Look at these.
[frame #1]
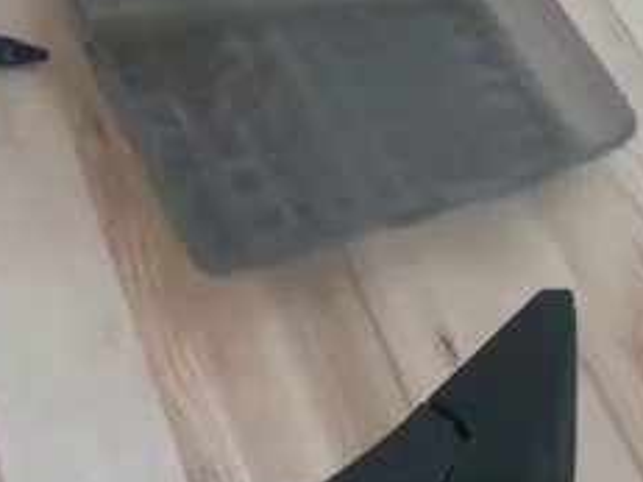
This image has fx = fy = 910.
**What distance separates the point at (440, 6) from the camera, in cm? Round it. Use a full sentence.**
Relative to the camera, the point at (440, 6) sits at a depth of 43 cm.

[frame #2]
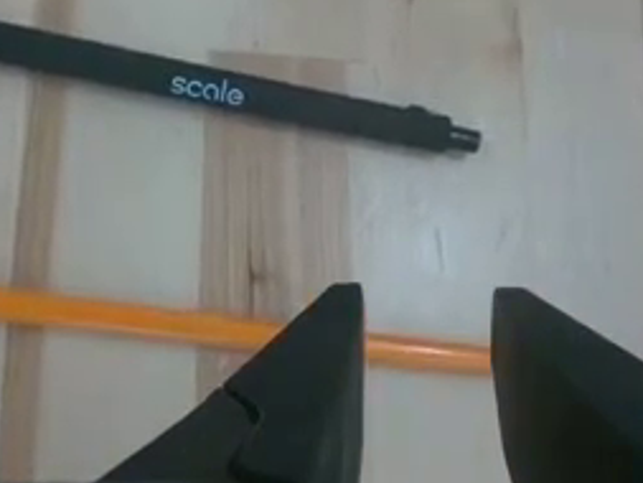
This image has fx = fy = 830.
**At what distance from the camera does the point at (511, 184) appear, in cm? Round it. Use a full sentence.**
The estimated depth of the point at (511, 184) from the camera is 23 cm.

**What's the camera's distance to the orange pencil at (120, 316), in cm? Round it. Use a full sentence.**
The distance between the lens and the orange pencil at (120, 316) is 20 cm.

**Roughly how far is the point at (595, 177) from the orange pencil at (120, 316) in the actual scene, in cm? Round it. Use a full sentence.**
Between the point at (595, 177) and the orange pencil at (120, 316), the distance is 14 cm.

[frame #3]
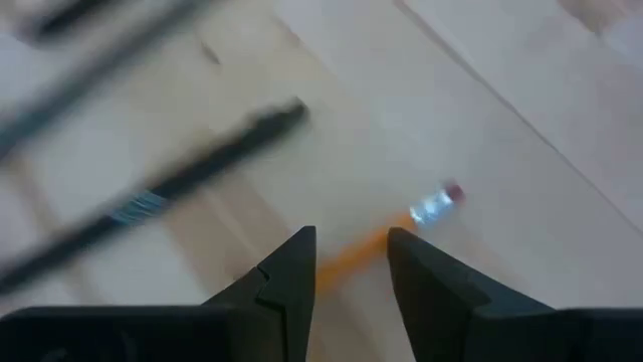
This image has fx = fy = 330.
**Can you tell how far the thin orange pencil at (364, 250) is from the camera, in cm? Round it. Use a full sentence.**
From the viewpoint of this photo, the thin orange pencil at (364, 250) is 12 cm away.

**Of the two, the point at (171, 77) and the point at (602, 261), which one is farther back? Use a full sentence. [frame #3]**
Of the point at (171, 77) and the point at (602, 261), the one sitting further away is the point at (171, 77).

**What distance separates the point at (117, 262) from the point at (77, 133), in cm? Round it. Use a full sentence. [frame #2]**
The straight-line distance between the point at (117, 262) and the point at (77, 133) is 3 cm.

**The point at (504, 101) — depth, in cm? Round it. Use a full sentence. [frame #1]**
Measured from the camera, the point at (504, 101) is 41 cm away.

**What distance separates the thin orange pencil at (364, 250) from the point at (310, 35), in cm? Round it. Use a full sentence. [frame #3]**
The straight-line distance between the thin orange pencil at (364, 250) and the point at (310, 35) is 9 cm.

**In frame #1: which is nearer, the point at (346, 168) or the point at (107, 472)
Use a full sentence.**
Looking at the point at (346, 168) and the point at (107, 472), what sits nearer the lens is the point at (107, 472).

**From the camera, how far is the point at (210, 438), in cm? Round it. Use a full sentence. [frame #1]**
The point at (210, 438) appears at a camera distance of 29 cm.

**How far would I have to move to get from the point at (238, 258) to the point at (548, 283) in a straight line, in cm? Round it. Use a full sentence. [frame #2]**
The point at (238, 258) and the point at (548, 283) sit about 8 cm from each other.

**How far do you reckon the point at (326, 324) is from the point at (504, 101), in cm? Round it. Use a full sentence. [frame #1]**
The distance separating the point at (326, 324) and the point at (504, 101) is roughly 15 cm.

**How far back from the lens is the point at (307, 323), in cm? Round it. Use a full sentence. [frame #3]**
The point at (307, 323) lies at roughly 9 cm from the camera.

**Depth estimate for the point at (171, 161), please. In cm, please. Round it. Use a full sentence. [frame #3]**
The camera sees the point at (171, 161) at a depth of 13 cm.

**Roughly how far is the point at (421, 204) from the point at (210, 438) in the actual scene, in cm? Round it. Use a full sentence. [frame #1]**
The estimated distance from the point at (210, 438) to the point at (421, 204) is 12 cm.

